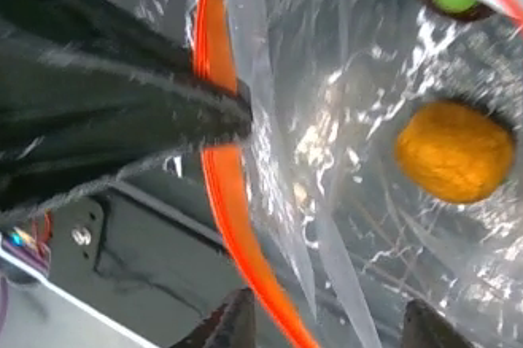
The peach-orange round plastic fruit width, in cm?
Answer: 6.5
